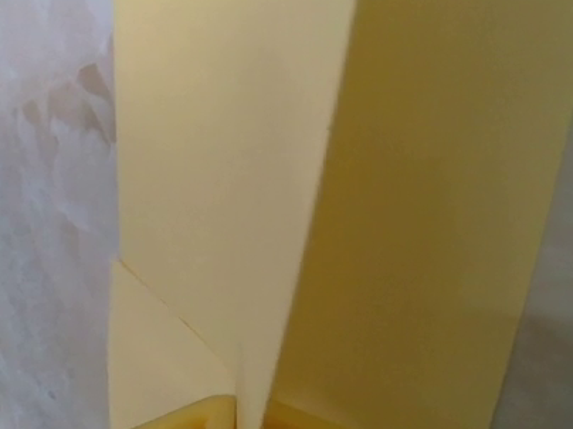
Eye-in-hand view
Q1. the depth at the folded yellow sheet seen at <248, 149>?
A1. 4.1 in, roughly.

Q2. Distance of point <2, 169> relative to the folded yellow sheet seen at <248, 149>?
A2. They're about 4.6 in apart.

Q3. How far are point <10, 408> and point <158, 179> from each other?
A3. My estimate is 6.3 in.

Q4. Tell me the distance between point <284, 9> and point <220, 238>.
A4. It comes to 1.8 in.

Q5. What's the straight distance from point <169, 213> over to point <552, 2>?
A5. 3.3 in or so.

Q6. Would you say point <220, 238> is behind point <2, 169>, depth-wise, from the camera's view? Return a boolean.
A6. false

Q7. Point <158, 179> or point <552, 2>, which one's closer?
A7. point <552, 2>

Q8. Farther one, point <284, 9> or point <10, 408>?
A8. Point <10, 408>, I'd say.

